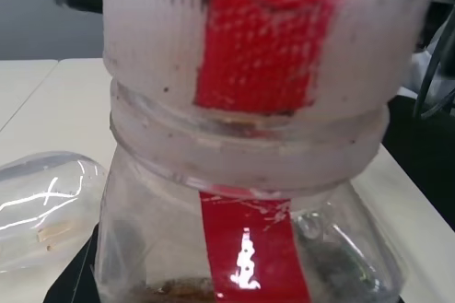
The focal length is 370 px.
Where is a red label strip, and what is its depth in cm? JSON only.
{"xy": [271, 10], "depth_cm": 7.6}
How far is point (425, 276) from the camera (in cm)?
23.2
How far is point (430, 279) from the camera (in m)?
0.231
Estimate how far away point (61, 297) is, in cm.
6.6
